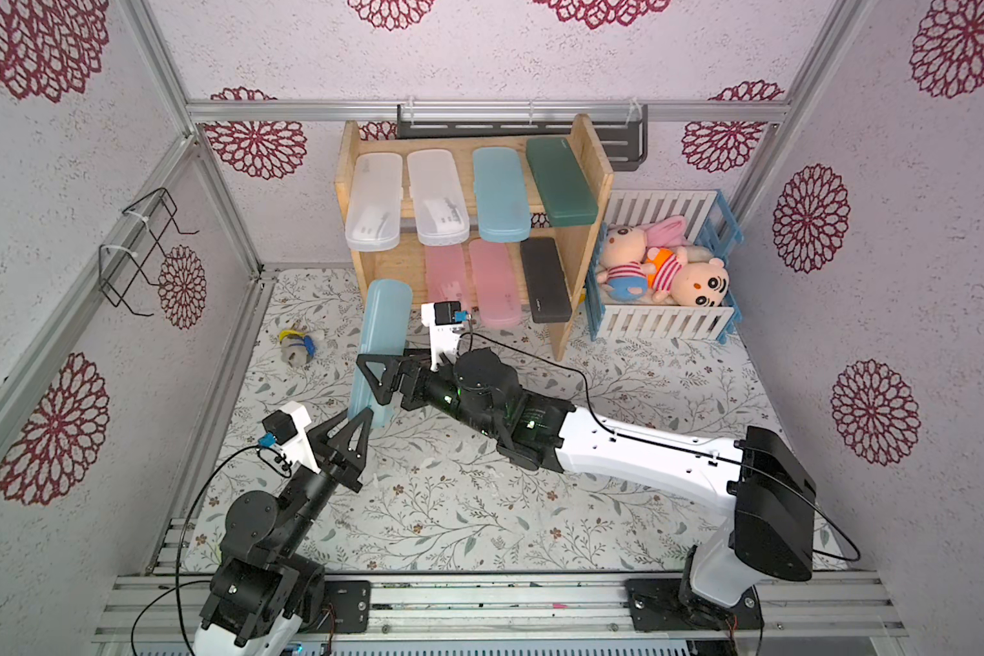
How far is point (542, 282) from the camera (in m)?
0.892
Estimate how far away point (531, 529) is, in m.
0.835
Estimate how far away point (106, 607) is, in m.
0.764
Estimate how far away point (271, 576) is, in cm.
56.7
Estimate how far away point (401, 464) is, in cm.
90.8
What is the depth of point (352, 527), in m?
0.836
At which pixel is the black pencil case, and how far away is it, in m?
(547, 287), 0.896 m
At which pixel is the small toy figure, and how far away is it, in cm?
(297, 349), 101.8 cm
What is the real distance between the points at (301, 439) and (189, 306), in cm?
57.7
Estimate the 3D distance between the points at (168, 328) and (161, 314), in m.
0.035
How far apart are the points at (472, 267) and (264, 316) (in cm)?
55.1
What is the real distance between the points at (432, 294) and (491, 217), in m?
0.244
